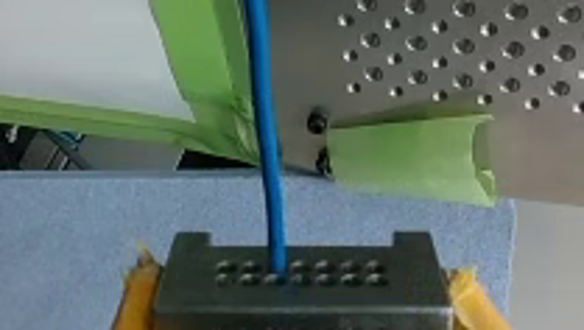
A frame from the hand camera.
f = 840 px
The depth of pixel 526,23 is 34 centimetres.
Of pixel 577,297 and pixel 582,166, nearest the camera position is pixel 582,166.
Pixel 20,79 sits 47 centimetres from the camera.
